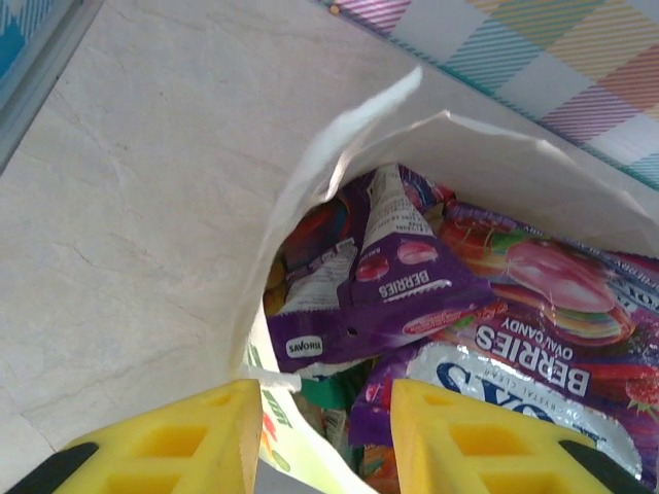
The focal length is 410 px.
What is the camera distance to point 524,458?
5.9 cm

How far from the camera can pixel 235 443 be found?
68 mm

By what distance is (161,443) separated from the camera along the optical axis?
0.071 meters

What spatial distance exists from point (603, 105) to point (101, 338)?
2.191ft

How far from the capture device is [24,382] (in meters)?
0.307

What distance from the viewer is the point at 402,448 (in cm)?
8.2

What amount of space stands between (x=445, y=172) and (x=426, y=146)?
0.120ft

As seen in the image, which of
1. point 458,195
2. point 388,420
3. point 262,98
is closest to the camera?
point 388,420

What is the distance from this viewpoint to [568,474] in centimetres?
5.5

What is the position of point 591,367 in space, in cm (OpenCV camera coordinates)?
(11.8, 5.3, 17.6)

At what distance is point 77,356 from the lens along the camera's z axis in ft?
1.060

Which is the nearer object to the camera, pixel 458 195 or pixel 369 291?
pixel 369 291

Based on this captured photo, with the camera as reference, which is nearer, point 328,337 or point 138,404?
point 328,337

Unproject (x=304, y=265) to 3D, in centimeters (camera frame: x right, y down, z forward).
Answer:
(-1.2, 1.0, 25.0)

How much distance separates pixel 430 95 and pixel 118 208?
39.8 centimetres

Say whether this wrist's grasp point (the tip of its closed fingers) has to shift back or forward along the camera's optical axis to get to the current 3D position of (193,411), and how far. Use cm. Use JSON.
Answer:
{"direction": "back", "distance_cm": 1.9}

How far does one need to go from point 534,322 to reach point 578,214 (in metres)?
0.087

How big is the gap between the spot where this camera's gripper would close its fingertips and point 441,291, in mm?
94

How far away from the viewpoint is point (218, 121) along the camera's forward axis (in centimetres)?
41.3

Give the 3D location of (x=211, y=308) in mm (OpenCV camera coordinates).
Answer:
(-102, 54, 368)

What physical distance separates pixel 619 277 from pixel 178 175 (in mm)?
351

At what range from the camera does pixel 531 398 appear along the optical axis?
6.80 inches

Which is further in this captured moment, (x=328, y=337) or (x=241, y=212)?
(x=241, y=212)

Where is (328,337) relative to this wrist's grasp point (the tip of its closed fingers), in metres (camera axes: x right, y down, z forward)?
(0.002, 0.009, 0.111)

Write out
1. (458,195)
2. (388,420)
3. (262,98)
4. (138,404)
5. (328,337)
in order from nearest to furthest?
(388,420) < (328,337) < (458,195) < (138,404) < (262,98)

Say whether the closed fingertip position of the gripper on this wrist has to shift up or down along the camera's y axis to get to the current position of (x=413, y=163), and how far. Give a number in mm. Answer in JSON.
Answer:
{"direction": "up", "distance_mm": 84}

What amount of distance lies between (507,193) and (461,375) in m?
0.126
